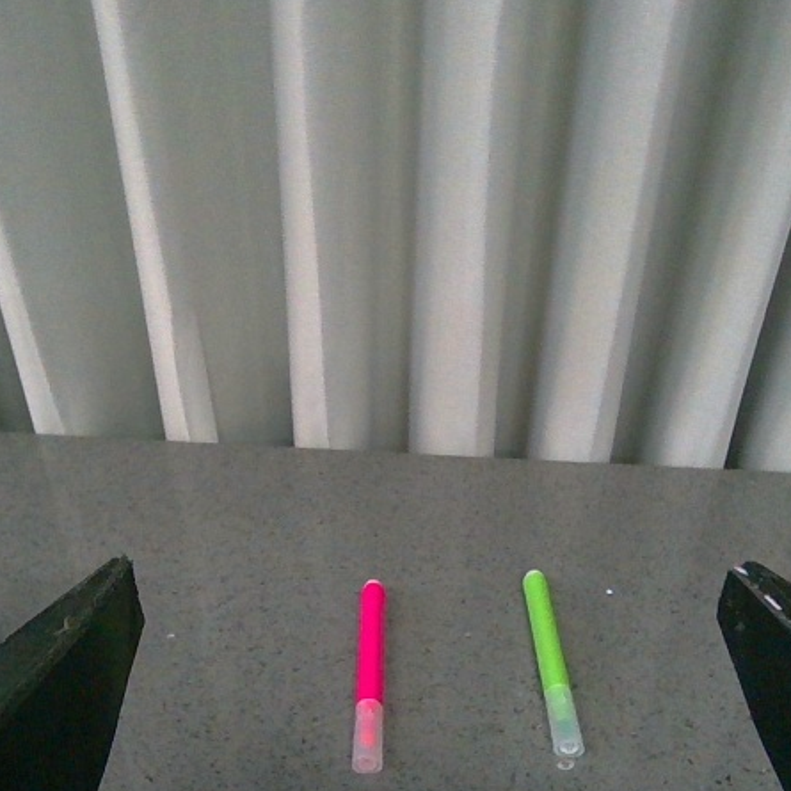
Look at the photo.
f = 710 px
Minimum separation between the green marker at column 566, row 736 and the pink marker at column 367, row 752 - 9.1 centimetres
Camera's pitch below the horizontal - 26°
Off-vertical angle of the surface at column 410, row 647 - 90°
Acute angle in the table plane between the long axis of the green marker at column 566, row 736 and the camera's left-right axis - 90°
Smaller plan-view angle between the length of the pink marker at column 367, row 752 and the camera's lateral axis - 90°
